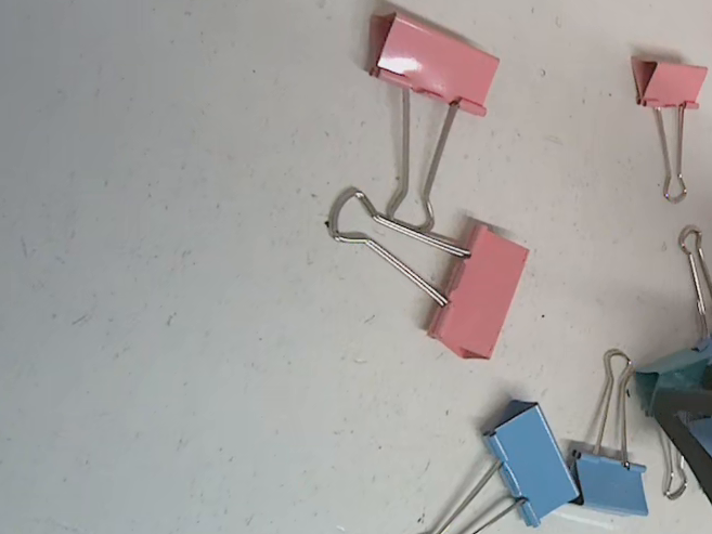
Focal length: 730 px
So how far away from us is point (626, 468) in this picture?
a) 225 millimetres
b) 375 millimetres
b
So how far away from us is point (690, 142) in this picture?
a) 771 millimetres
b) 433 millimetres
b
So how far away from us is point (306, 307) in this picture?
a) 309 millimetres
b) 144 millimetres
a
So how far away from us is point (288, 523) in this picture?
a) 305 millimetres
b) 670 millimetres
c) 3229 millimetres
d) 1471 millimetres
a
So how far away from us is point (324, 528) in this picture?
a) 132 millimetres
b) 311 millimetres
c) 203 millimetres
b
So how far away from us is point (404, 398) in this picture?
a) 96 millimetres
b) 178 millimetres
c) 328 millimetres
c
